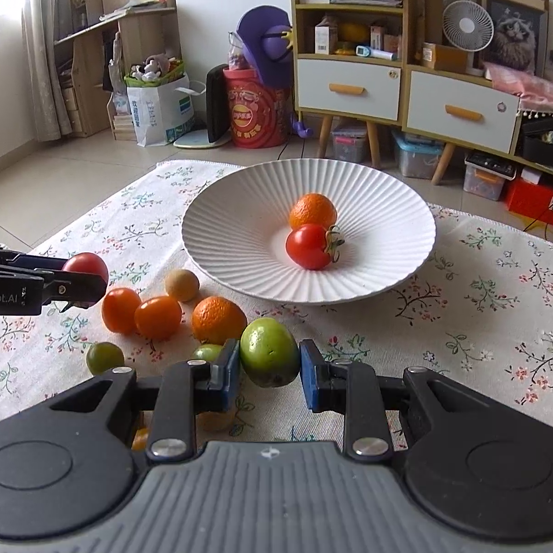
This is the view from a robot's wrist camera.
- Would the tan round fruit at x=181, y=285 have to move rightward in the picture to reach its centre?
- Yes.
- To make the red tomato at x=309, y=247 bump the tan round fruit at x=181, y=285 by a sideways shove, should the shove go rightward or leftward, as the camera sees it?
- Leftward.
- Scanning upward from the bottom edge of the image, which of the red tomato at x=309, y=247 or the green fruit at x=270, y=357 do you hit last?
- The red tomato.
